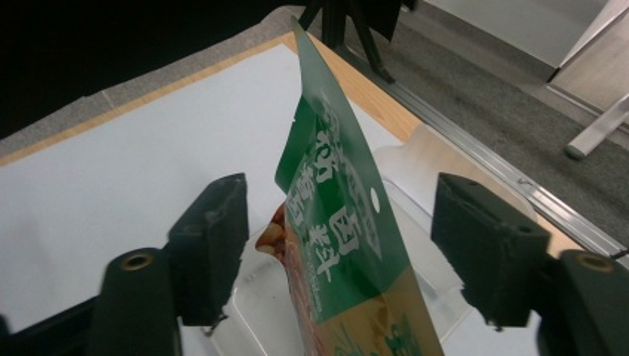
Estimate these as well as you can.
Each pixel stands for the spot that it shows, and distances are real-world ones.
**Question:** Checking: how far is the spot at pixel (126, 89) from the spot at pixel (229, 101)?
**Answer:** around 1.15 meters

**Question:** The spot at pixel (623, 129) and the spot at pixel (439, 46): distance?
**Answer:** around 0.80 meters

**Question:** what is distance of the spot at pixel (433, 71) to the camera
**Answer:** around 1.43 meters

